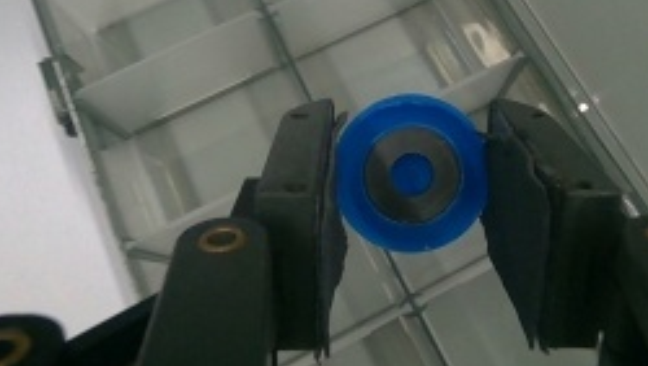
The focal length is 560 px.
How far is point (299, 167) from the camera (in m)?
0.080
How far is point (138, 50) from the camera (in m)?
0.214
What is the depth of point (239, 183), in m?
0.197
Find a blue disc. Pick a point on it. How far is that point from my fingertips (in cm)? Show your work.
Where the fingertips would meet: at (406, 152), depth ≈ 11.2 cm
Blue disc: at (410, 149), depth ≈ 9.6 cm
Forward = object depth - fingertip depth = 9.6 - 11.2 = -1.6 cm
Right of the fingertips ≈ -0.1 cm
Down from the fingertips ≈ -0.2 cm
Total distance = √(forward² + right² + down²) = √((-1.6)² + (-0.1)² + (-0.2)²) = 1.6 cm
